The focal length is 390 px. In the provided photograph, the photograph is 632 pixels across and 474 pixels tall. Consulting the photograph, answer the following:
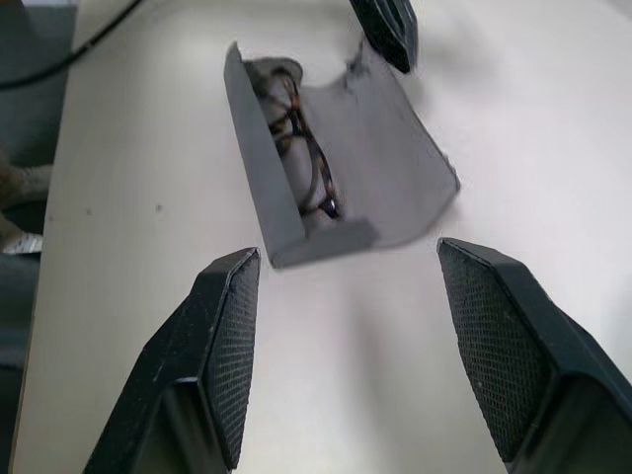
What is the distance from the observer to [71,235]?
205mm

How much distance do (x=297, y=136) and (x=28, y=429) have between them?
210mm

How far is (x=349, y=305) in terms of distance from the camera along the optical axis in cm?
20.2

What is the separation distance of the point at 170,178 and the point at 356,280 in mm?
127

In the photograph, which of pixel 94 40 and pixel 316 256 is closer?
pixel 316 256

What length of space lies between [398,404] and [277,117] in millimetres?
194

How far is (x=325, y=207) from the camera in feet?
0.766

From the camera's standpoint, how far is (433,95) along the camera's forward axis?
0.308 m

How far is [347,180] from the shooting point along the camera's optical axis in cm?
25.2

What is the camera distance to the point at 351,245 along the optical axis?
0.726 ft

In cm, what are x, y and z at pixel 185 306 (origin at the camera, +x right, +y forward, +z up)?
(-2.3, 7.0, -1.3)

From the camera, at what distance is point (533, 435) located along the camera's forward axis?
62mm

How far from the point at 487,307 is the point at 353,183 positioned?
0.183m

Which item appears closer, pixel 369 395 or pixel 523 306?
pixel 523 306

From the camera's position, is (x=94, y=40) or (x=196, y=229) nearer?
(x=196, y=229)

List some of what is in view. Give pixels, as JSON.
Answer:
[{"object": "open grey case", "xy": [395, 157]}]

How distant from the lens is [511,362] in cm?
6.7

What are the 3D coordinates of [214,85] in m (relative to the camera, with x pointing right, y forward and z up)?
(-0.072, 0.285, 0.111)
